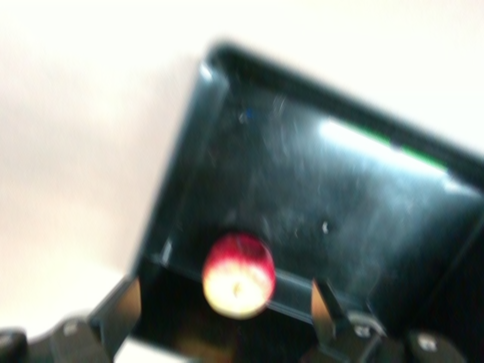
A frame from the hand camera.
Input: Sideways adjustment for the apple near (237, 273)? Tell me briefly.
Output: Roughly 0.5 centimeters to the right.
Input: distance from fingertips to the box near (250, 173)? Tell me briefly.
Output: Close to 14.6 centimeters.
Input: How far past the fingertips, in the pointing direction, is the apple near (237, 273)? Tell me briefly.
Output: Roughly 8.2 centimeters.
